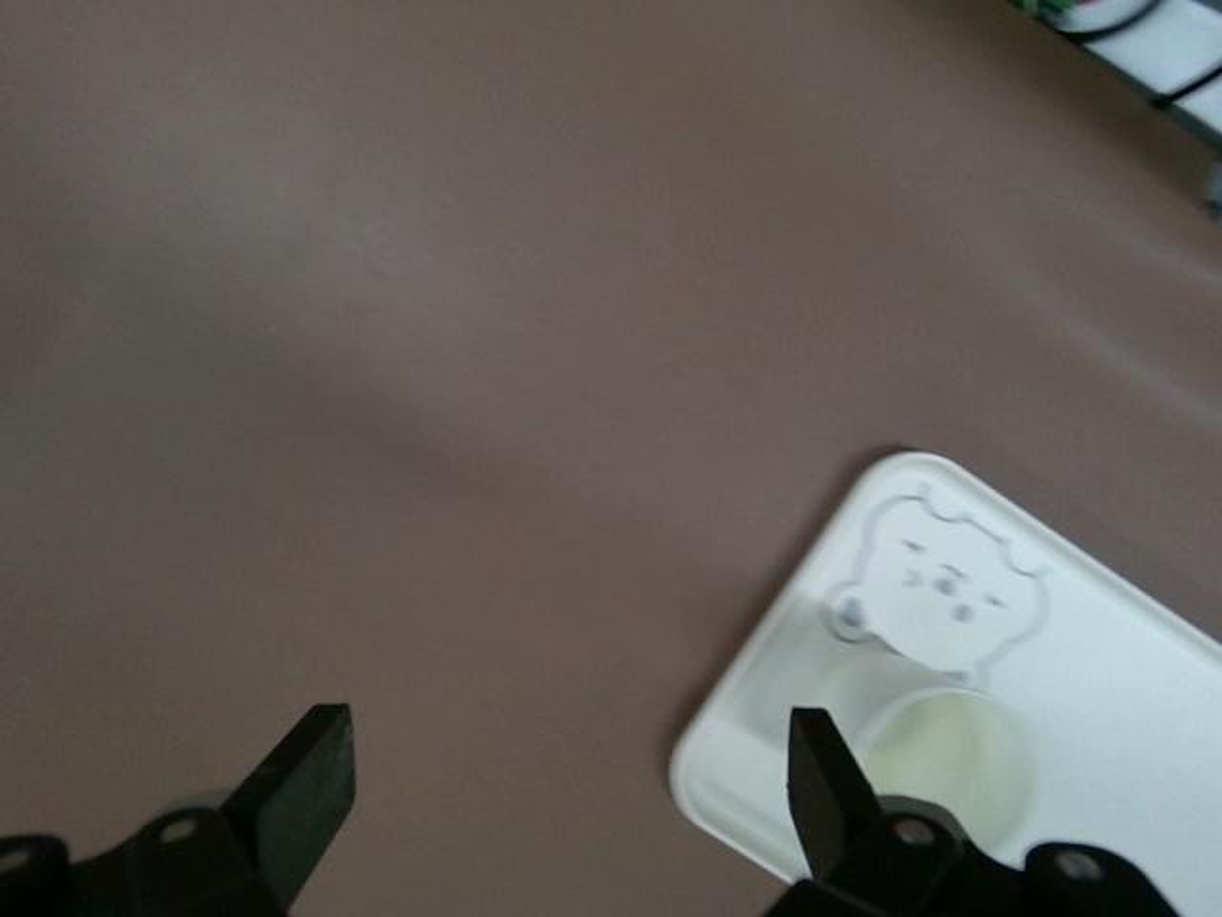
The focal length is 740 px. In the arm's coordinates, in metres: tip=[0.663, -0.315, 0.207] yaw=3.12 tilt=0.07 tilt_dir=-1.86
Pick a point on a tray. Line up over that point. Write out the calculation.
Tray: at (1127, 650)
Spot straight below the gripper: (590, 580)
Error right in the picture: about 0.270 m
Error up in the picture: about -0.042 m
Picture right, in the arm's axes = (cos(yaw), sin(yaw)) = (cos(3.12), sin(3.12)) = (-1.000, 0.022)
Picture up, in the arm's axes = (-sin(yaw), cos(yaw)) = (-0.022, -1.000)
Move = error right * picture right + error up * picture up = 0.270 * (-1.000, 0.022) + (-0.042) * (-0.022, -1.000) = (-0.269, 0.048) m
Target = tip + move = (0.663, -0.315) + (-0.269, 0.048) = (0.394, -0.267) m
Distance to move = sqrt((-0.269)^2 + 0.048^2) = 0.273 m
Lined up already (within 0.02 m)? 0.273 >= 0.02, so no
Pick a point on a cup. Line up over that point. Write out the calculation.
Cup: at (948, 757)
Spot straight below the gripper: (590, 580)
Error right in the picture: about 0.172 m
Error up in the picture: about -0.088 m
Picture right, in the arm's axes = (cos(yaw), sin(yaw)) = (cos(3.12), sin(3.12)) = (-1.000, 0.022)
Picture up, in the arm's axes = (-sin(yaw), cos(yaw)) = (-0.022, -1.000)
Move = error right * picture right + error up * picture up = 0.172 * (-1.000, 0.022) + (-0.088) * (-0.022, -1.000) = (-0.170, 0.092) m
Target = tip + move = (0.663, -0.315) + (-0.170, 0.092) = (0.493, -0.223) m
Distance to move = sqrt((-0.170)^2 + 0.092^2) = 0.193 m
Lined up already (within 0.02 m)? 0.193 >= 0.02, so no
